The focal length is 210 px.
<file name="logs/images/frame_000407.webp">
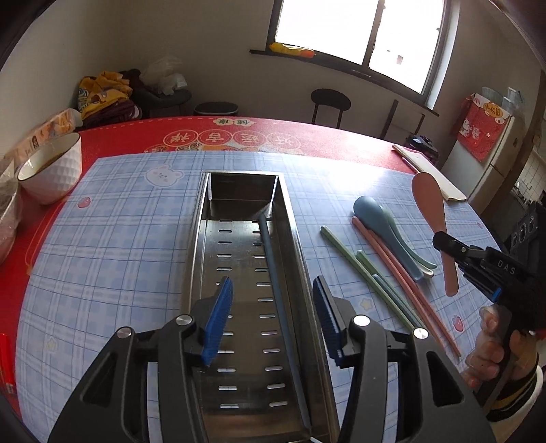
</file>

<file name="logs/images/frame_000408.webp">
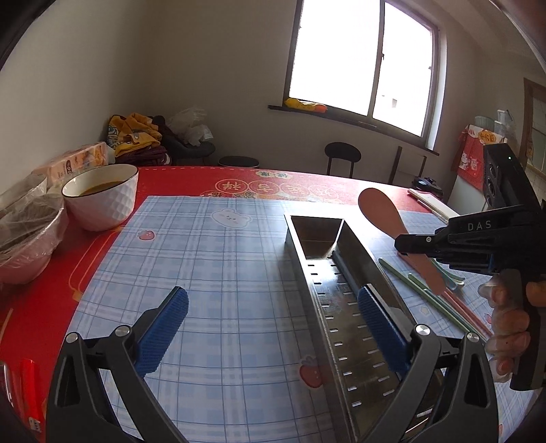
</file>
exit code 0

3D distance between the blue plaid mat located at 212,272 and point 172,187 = 27 cm.
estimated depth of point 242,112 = 110 cm.
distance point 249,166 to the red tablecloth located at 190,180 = 66 cm.
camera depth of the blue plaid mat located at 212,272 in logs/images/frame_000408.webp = 23 cm.
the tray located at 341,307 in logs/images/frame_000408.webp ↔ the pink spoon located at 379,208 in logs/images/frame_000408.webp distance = 12 cm.
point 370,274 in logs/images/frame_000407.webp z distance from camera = 22 cm.
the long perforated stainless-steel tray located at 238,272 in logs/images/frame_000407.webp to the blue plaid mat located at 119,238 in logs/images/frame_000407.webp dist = 15 cm.
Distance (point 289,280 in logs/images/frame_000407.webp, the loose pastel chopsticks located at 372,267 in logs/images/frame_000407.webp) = 11 cm.
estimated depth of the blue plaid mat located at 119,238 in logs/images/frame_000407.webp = 20 cm.
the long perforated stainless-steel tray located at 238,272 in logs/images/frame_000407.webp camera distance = 20 cm.
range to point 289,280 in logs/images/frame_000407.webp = 19 cm.
